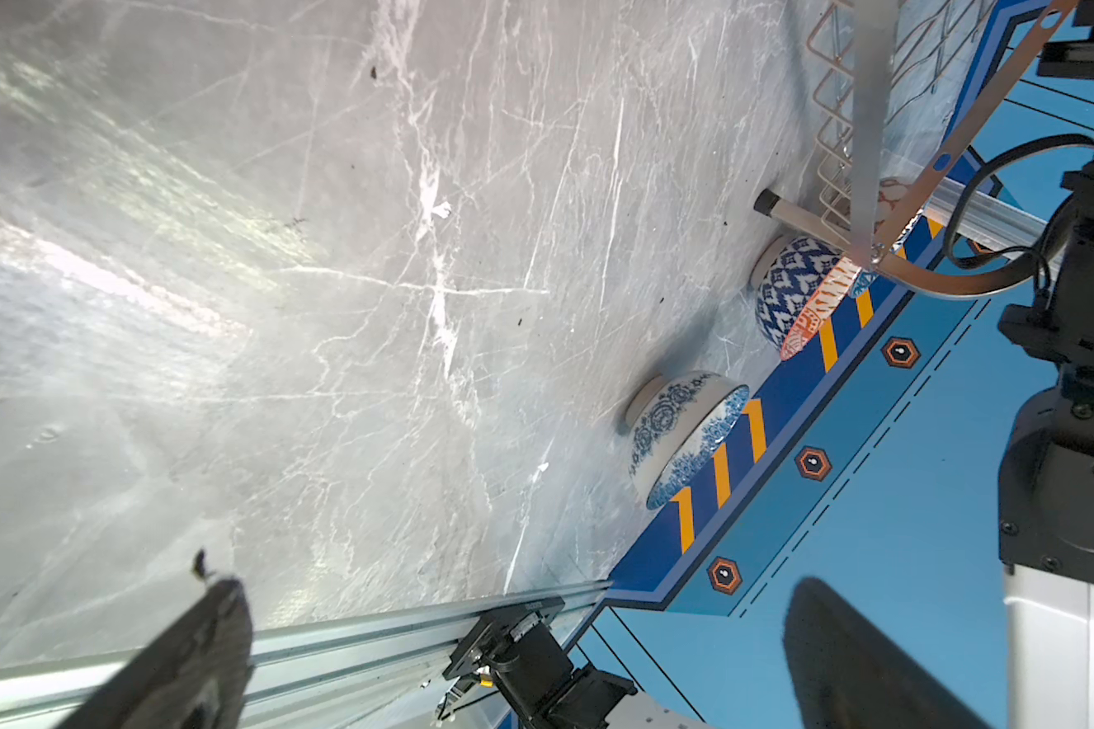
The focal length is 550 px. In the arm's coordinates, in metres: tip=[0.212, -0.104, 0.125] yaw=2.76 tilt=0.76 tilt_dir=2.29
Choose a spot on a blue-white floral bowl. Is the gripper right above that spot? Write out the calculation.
Blue-white floral bowl: at (682, 413)
Going straight down, the gripper lands at: (247, 251)
Error right in the image ≈ 0.219 m
Error up in the image ≈ -0.234 m
Image right, in the arm's axes = (cos(yaw), sin(yaw)) = (cos(2.76), sin(2.76)) = (-0.928, 0.372)
Image up, in the arm's axes = (-sin(yaw), cos(yaw)) = (-0.372, -0.928)
Move = error right × image right + error up × image up = 0.219 × (-0.928, 0.372) + (-0.234) × (-0.372, -0.928) = (-0.116, 0.299) m
Target = tip + move = (0.212, -0.104) + (-0.116, 0.299) = (0.096, 0.195) m
Distance to move = √((-0.116)² + 0.299²) = 0.321 m
Lined up (within 0.02 m)? 0.321 ≥ 0.02, so no
